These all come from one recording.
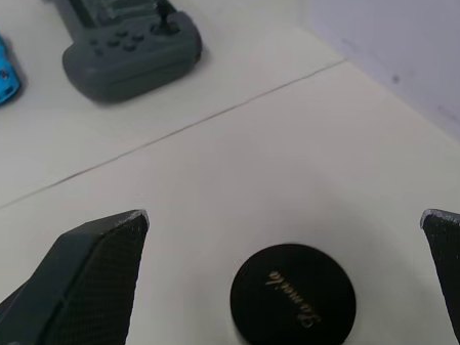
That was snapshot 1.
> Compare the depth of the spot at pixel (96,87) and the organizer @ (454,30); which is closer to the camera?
the organizer @ (454,30)
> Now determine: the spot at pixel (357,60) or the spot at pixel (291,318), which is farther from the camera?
the spot at pixel (357,60)
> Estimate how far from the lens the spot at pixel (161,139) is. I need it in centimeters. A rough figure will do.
26cm
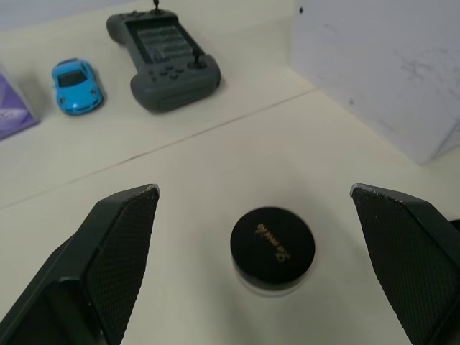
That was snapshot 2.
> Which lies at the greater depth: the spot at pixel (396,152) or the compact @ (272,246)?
the spot at pixel (396,152)
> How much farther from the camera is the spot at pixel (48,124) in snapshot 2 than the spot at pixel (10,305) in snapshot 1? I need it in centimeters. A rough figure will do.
24cm
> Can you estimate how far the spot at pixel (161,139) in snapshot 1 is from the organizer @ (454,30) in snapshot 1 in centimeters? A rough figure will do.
18cm
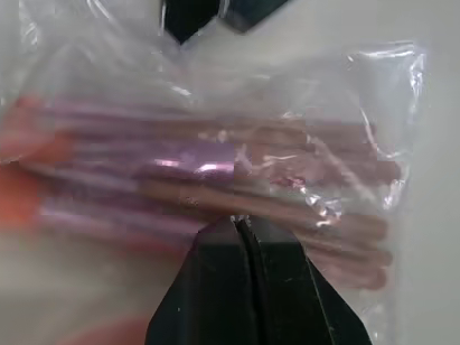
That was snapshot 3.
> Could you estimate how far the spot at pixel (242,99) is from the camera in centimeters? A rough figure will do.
13cm
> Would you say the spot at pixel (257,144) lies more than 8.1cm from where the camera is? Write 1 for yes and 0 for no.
1
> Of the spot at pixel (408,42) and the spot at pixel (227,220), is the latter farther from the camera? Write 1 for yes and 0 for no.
0
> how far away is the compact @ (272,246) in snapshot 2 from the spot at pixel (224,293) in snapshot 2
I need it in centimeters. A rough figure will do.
4cm
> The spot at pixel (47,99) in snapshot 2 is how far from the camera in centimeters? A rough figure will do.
33cm
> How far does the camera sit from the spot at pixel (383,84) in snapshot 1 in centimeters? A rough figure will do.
28cm
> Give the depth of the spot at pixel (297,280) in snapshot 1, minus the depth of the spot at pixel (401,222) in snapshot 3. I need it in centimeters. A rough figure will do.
4cm
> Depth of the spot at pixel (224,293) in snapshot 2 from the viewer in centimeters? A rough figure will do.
17cm
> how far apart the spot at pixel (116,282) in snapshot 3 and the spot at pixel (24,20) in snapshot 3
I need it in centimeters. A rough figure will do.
8cm
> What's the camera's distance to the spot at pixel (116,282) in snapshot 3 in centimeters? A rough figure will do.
10cm
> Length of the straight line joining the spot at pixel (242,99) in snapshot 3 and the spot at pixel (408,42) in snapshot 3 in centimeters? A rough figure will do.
6cm
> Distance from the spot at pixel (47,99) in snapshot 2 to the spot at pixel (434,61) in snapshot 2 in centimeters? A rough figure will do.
38cm
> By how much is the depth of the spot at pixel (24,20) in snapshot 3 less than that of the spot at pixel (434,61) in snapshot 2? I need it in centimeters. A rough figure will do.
6cm
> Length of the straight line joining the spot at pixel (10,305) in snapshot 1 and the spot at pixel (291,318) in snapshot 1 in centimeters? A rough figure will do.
11cm
